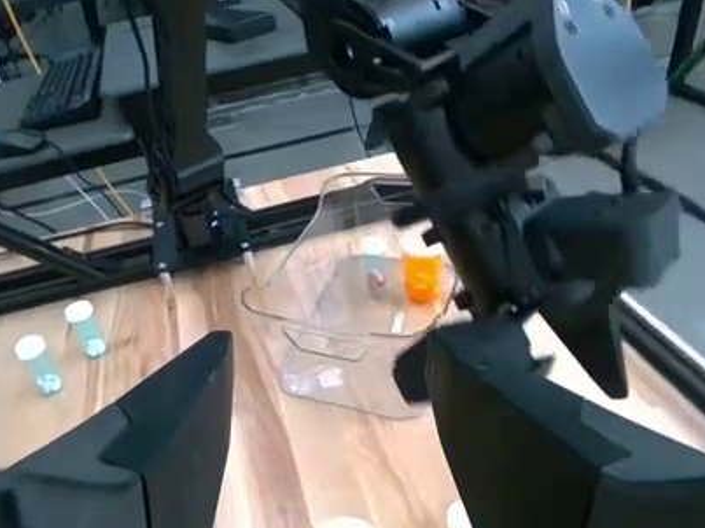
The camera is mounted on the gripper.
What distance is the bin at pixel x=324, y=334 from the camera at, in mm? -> 582 millimetres
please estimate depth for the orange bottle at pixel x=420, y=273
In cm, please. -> 59 centimetres
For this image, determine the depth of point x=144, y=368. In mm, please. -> 566 millimetres
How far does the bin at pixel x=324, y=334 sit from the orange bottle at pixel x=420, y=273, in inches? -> 5 inches
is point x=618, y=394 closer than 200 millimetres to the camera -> no
